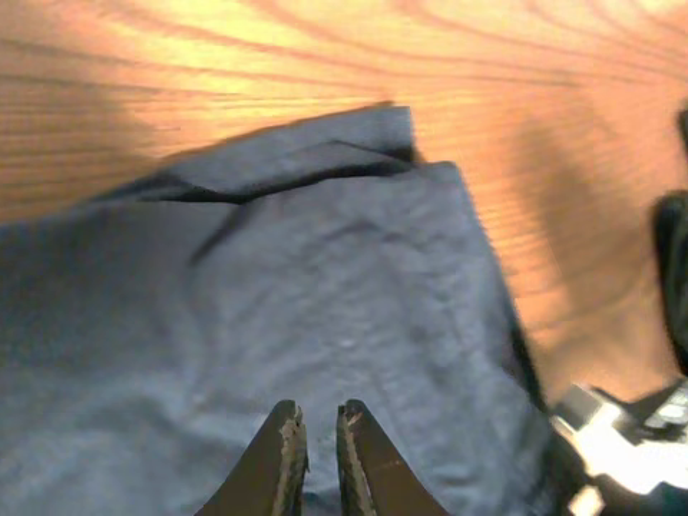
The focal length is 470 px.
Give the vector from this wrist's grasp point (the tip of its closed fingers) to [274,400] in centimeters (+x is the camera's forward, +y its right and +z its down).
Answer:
(11.8, -2.7, 3.2)

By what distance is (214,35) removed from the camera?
0.21 meters

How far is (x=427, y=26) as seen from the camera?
0.983 feet

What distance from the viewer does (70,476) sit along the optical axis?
0.16 meters

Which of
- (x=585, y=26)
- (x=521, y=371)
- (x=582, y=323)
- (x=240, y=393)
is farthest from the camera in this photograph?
(x=585, y=26)

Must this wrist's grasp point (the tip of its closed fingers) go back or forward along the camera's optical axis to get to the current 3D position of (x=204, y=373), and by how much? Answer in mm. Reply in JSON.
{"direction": "forward", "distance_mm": 101}

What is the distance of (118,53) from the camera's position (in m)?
0.19

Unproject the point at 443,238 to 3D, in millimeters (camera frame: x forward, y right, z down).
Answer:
(283, 59, -12)

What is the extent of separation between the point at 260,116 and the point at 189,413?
14.0 cm

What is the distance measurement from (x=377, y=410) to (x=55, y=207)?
0.18m

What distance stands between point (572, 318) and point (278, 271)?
0.24 m

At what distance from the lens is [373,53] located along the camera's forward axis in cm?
27.1

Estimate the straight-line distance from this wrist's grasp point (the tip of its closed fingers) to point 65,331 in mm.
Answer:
122

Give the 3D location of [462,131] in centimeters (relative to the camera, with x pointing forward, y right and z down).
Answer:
(30.8, 7.7, -8.3)

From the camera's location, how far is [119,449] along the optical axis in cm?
17.4

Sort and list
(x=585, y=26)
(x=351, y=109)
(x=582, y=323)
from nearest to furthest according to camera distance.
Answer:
(x=351, y=109), (x=582, y=323), (x=585, y=26)

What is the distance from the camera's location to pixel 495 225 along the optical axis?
0.32m

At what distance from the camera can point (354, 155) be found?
0.827 ft

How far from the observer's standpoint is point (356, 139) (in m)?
0.26

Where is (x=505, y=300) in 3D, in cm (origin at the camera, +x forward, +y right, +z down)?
(30.3, 10.3, 2.7)

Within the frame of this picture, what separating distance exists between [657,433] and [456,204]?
0.15m

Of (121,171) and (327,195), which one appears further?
(327,195)

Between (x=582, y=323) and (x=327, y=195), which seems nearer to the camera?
(x=327, y=195)

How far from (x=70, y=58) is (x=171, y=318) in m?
0.11

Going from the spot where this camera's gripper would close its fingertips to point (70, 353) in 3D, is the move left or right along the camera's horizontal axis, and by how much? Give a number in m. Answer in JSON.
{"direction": "left", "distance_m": 0.096}

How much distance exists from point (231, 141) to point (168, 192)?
40mm

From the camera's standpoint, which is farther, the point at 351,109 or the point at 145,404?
the point at 351,109
